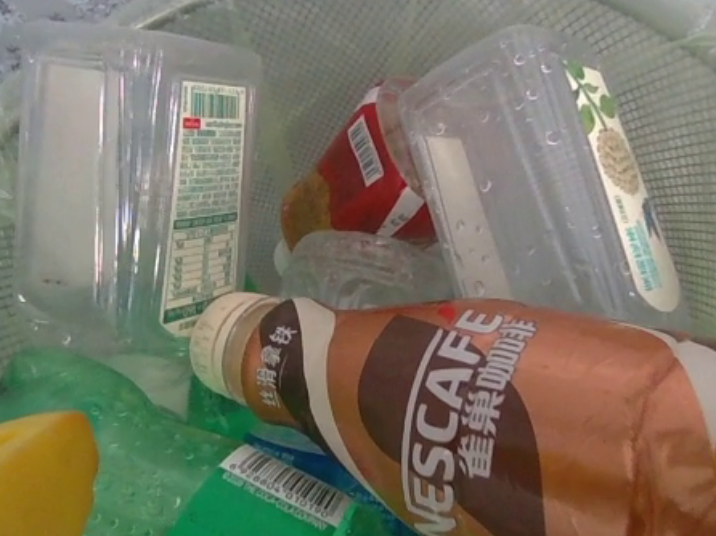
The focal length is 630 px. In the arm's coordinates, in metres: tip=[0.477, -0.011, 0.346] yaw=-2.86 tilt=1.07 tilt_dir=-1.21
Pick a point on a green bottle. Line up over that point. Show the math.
Green bottle: pixel (241, 530)
Where the gripper would land: (427, 496)
Error right in the image ≈ -0.042 m
Error up in the image ≈ -0.004 m
Image right, in the arm's axes = (cos(yaw), sin(yaw)) = (cos(-2.86), sin(-2.86)) = (-0.961, -0.278)
Image up, in the arm's axes = (-sin(yaw), cos(yaw)) = (0.278, -0.961)
Move = error right · image right + error up · image up = -0.042 · (-0.961, -0.278) + (-0.004) · (0.278, -0.961) = (0.039, 0.016) m
New position = tip + move = (0.477, -0.011) + (0.039, 0.016) = (0.516, 0.005) m
Length of the move = √(0.039² + 0.016²) = 0.042 m
Lined up before moving (within 0.02 m)? 0.042 ≥ 0.02, so no
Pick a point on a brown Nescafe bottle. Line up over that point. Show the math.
Brown Nescafe bottle: pixel (514, 443)
Where the gripper would land: (427, 496)
Error right in the image ≈ 0.017 m
Error up in the image ≈ 0.006 m
Image right, in the arm's axes = (cos(yaw), sin(yaw)) = (cos(-2.86), sin(-2.86)) = (-0.961, -0.278)
Image up, in the arm's axes = (-sin(yaw), cos(yaw)) = (0.278, -0.961)
Move = error right · image right + error up · image up = 0.017 · (-0.961, -0.278) + 0.006 · (0.278, -0.961) = (-0.015, -0.010) m
New position = tip + move = (0.477, -0.011) + (-0.015, -0.010) = (0.462, -0.021) m
Length of the move = √((-0.015)² + (-0.010)²) = 0.018 m
Lined up before moving (within 0.02 m)? 0.018 < 0.02, so yes
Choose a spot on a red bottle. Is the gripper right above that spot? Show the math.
Red bottle: pixel (362, 170)
Where the gripper would land: (427, 496)
Error right in the image ≈ -0.026 m
Error up in the image ≈ 0.121 m
Image right, in the arm's axes = (cos(yaw), sin(yaw)) = (cos(-2.86), sin(-2.86)) = (-0.961, -0.278)
Image up, in the arm's axes = (-sin(yaw), cos(yaw)) = (0.278, -0.961)
Move = error right · image right + error up · image up = -0.026 · (-0.961, -0.278) + 0.121 · (0.278, -0.961) = (0.059, -0.109) m
New position = tip + move = (0.477, -0.011) + (0.059, -0.109) = (0.536, -0.120) m
Length of the move = √(0.059² + (-0.109)²) = 0.124 m
Lined up (within 0.02 m)? 0.124 ≥ 0.02, so no
